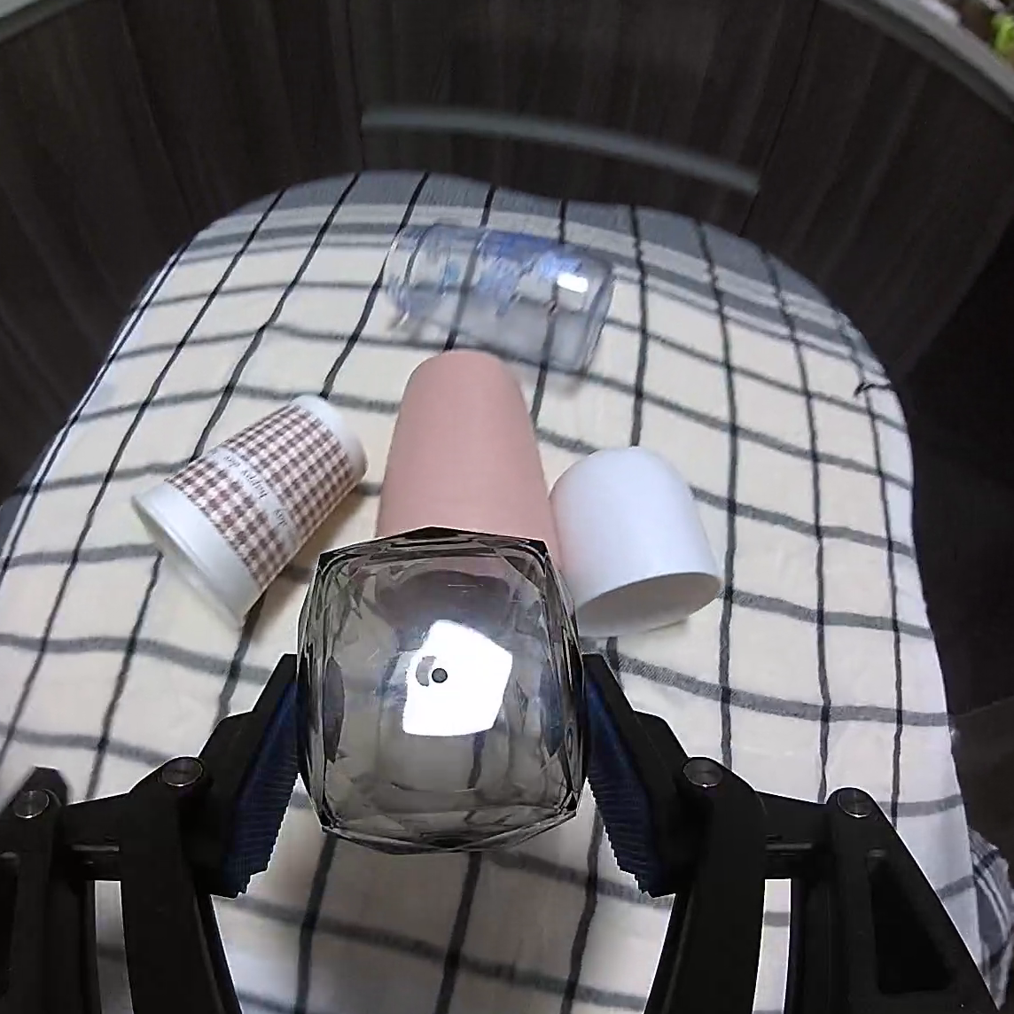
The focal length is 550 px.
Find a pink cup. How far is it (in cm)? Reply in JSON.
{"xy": [465, 464], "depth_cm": 19.7}
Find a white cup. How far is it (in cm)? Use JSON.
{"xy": [637, 563], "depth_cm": 18.2}
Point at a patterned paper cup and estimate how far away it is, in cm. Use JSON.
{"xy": [234, 515], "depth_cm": 19.8}
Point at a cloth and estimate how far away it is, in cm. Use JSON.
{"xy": [71, 655], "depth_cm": 22.8}
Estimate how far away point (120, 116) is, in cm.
56.8
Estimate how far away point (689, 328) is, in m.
0.322
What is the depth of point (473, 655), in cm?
9.7
